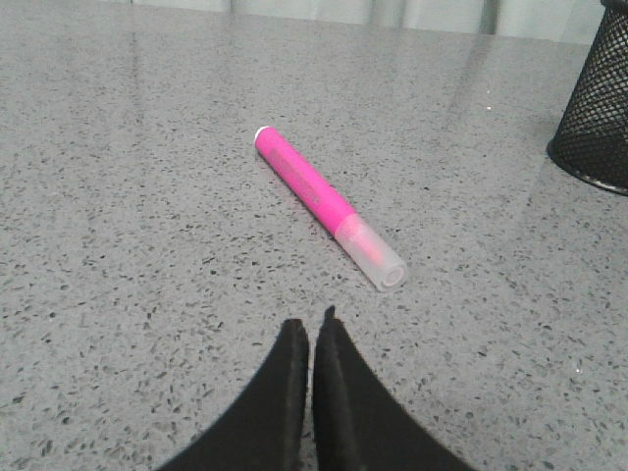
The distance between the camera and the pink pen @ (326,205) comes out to 22.7 centimetres.
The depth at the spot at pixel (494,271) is 21.5 centimetres.
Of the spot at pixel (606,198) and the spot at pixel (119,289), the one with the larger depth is the spot at pixel (606,198).
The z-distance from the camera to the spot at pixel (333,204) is 22.5 centimetres.
